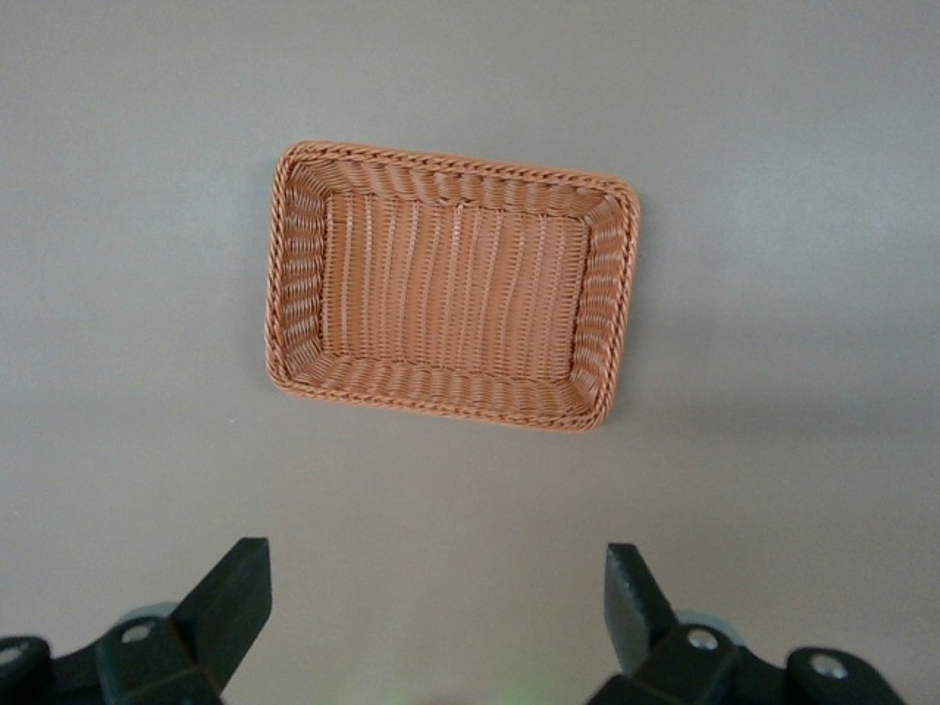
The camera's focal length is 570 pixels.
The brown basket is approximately 10 inches in width.
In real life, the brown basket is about 14 inches long.
